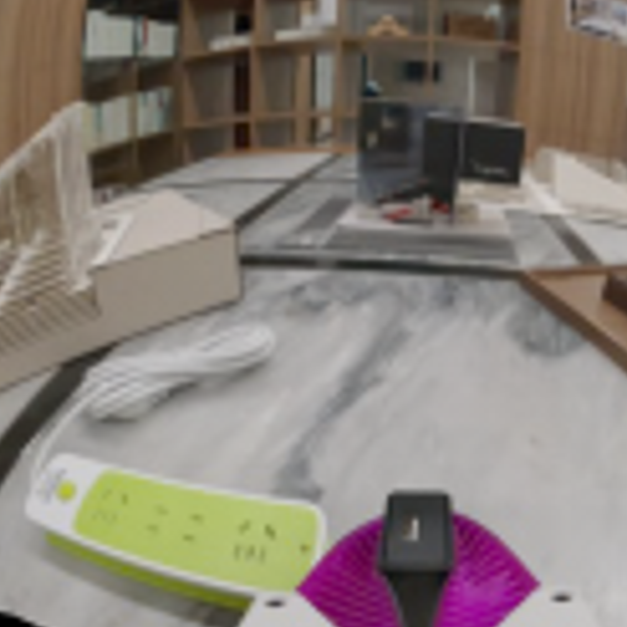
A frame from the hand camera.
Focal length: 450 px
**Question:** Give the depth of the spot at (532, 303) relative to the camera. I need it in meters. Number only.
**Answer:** 0.474

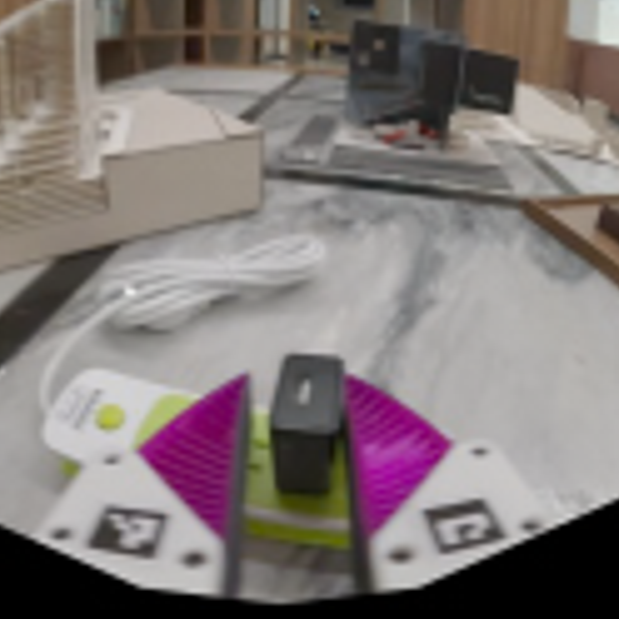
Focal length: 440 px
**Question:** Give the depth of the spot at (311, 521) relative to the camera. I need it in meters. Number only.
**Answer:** 0.169

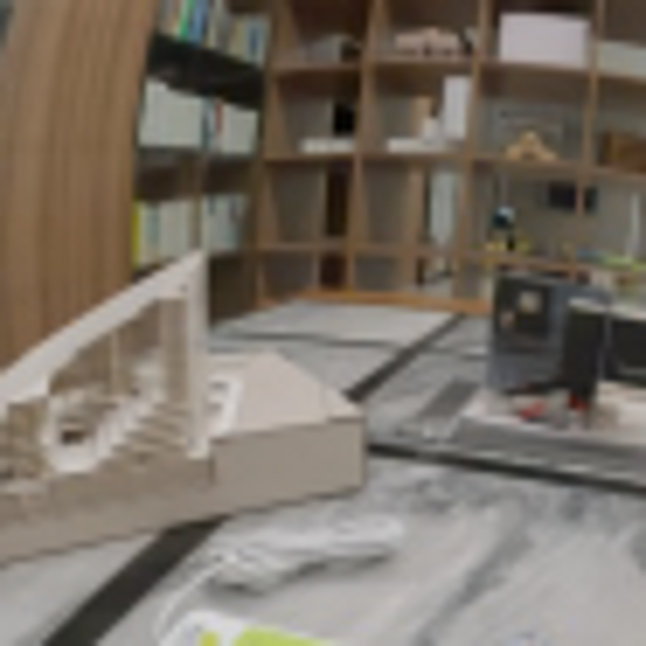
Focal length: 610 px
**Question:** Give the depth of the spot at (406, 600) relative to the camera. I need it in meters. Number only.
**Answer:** 0.450

